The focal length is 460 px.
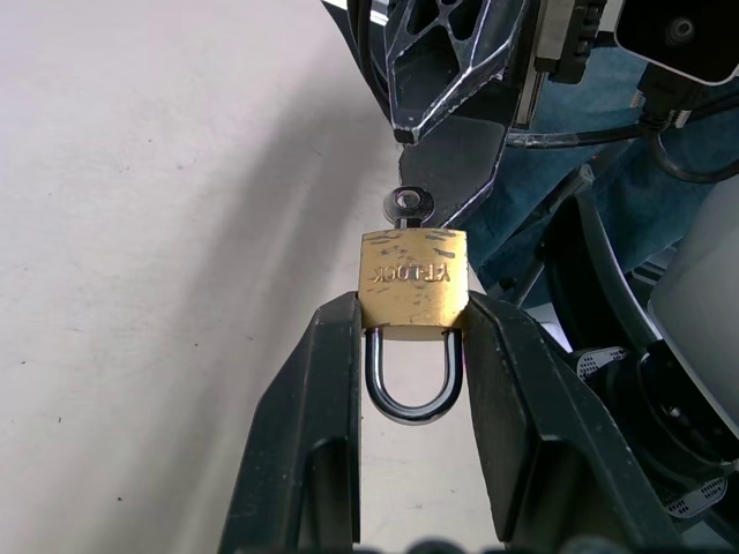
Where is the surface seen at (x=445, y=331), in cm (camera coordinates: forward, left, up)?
(9.0, -1.5, -1.1)

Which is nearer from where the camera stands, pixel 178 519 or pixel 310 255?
pixel 178 519

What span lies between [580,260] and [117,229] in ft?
1.402

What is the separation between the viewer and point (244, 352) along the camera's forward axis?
6.82 inches

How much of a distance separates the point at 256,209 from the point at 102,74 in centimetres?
11.3

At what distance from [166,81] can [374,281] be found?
0.753ft

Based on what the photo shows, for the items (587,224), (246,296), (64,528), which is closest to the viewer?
(64,528)

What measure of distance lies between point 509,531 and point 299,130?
0.829 feet

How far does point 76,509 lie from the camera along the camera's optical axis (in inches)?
4.85

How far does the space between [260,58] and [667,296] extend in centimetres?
29.4

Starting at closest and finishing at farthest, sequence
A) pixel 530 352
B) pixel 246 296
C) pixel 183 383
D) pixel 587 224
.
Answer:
1. pixel 530 352
2. pixel 183 383
3. pixel 246 296
4. pixel 587 224

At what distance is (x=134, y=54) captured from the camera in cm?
25.6

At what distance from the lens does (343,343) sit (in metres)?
0.078

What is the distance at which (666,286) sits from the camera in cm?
24.7

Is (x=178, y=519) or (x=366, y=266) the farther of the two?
(x=178, y=519)

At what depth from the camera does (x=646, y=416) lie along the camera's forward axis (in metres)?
0.281

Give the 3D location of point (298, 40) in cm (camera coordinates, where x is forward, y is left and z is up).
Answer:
(34.3, 5.3, 18.0)

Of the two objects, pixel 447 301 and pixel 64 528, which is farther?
pixel 64 528

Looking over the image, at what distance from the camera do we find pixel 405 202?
4.27 inches

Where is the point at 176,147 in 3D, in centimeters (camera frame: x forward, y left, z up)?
(22.8, 9.7, 6.6)

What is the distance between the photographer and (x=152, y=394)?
0.492ft

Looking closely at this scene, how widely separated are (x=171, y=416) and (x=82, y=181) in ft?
0.372

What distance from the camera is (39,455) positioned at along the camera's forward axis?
12.7cm
